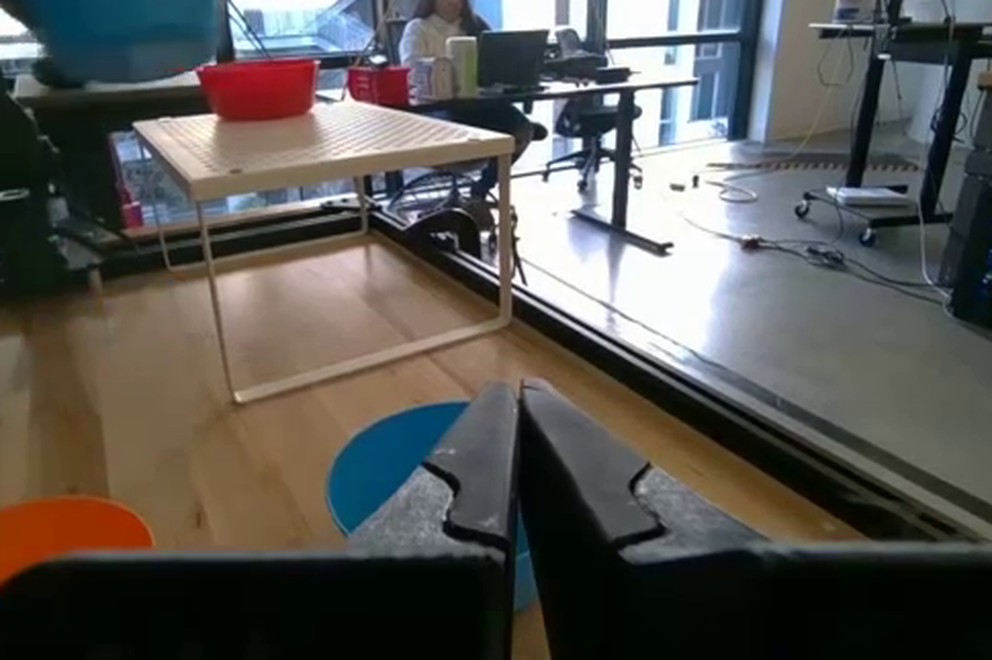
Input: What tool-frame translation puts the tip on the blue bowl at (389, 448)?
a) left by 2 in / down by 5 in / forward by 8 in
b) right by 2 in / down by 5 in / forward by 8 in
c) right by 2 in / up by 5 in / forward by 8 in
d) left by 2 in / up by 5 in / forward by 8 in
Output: a)
